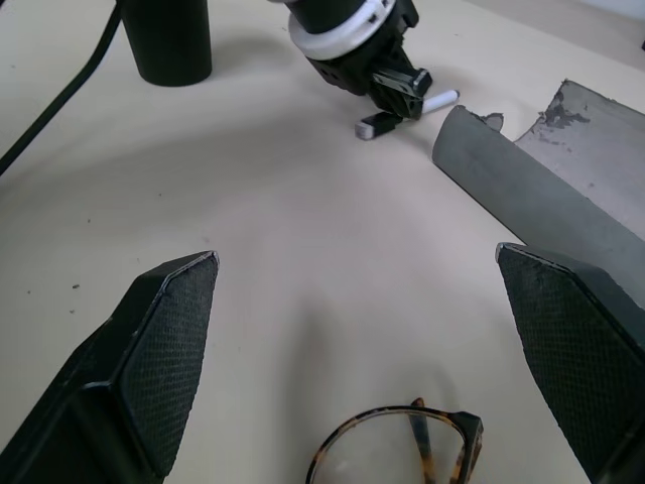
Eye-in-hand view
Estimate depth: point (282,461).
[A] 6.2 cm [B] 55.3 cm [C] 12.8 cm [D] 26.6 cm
[C]
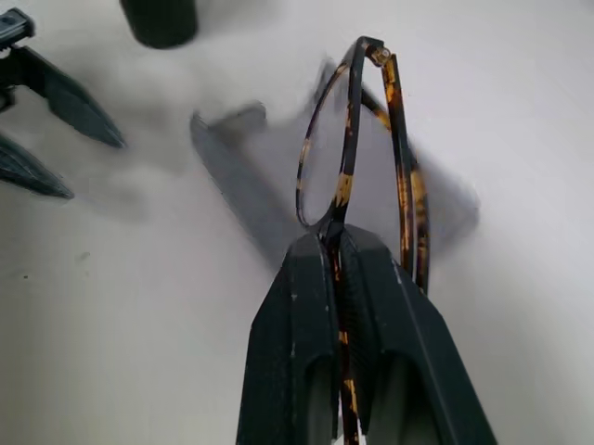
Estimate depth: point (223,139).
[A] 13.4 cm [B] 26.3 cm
[B]
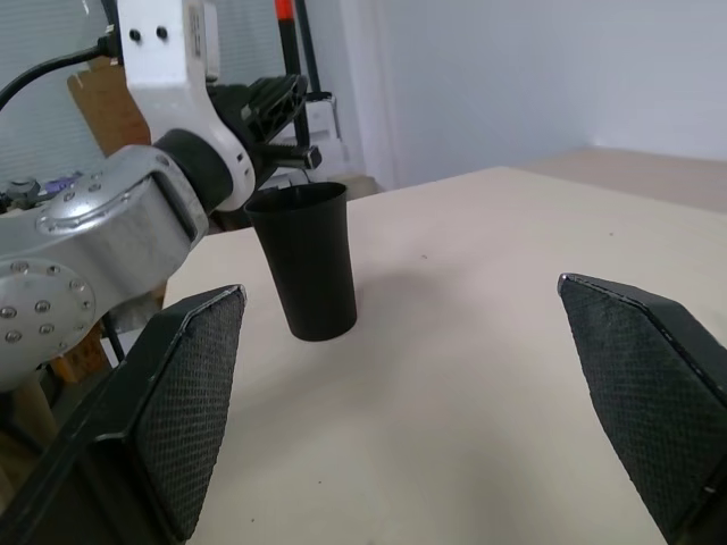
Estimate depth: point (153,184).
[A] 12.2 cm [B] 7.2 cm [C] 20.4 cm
[C]
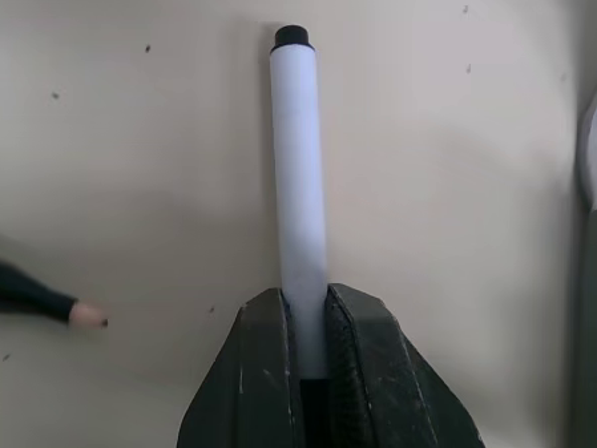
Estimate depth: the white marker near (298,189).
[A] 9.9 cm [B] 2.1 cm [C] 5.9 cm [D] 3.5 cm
[A]
